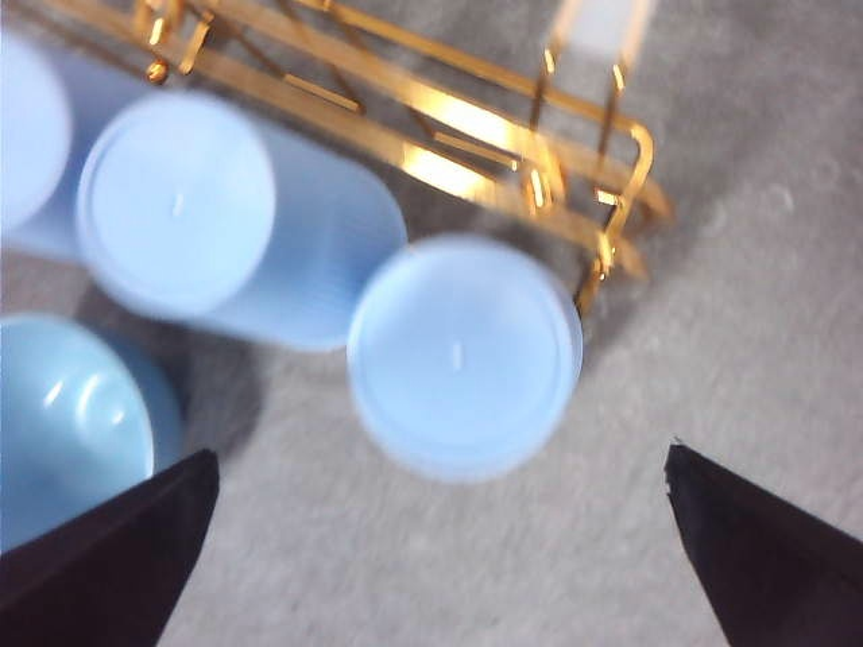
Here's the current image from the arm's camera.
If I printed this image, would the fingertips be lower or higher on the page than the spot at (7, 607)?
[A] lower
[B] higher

[B]

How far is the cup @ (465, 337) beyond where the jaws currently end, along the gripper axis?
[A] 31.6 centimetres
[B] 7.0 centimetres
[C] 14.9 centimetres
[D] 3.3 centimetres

[D]

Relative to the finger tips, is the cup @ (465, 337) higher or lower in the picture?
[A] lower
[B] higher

[B]

